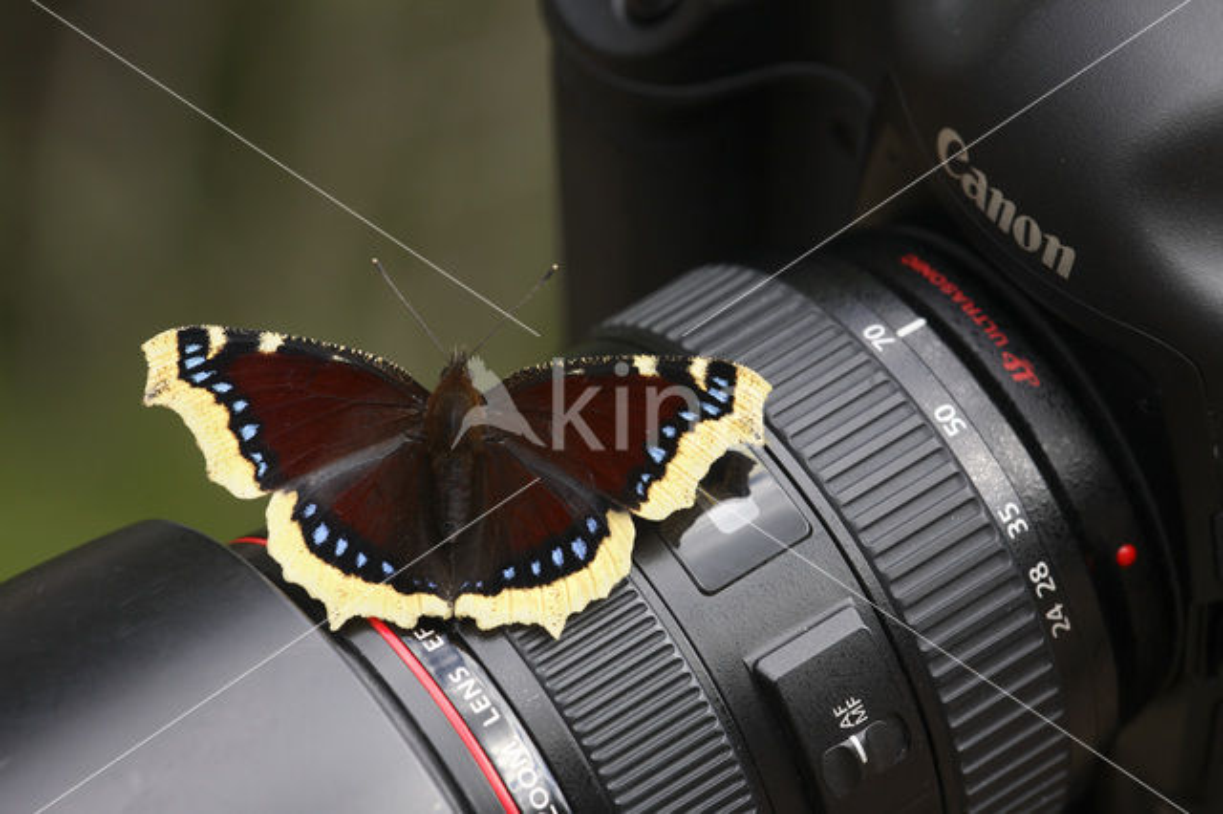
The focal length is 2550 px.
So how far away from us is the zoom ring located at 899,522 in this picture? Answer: 31.1 cm
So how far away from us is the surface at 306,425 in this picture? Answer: 29.4 cm
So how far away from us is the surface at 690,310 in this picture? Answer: 33.1 cm
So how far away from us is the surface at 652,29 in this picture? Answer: 36.9 cm
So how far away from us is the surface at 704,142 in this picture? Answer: 38.2 cm
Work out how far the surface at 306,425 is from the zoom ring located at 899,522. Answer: 7.3 cm
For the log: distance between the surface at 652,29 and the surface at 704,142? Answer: 2.1 cm
